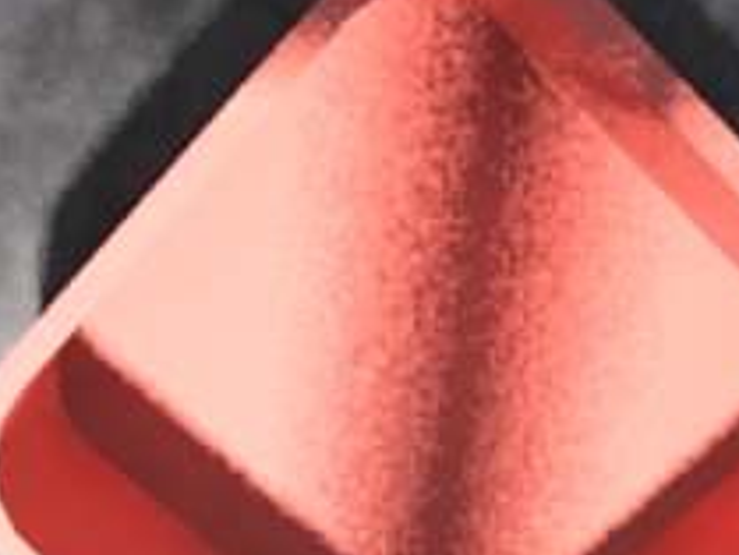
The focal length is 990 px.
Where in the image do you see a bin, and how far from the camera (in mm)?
(468, 415), 314 mm

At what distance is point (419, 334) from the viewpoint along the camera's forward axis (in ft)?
1.007

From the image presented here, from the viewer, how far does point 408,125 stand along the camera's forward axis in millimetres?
293

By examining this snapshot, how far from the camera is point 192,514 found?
1.029ft

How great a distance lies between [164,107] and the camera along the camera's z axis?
28.9cm

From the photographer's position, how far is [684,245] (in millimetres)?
308
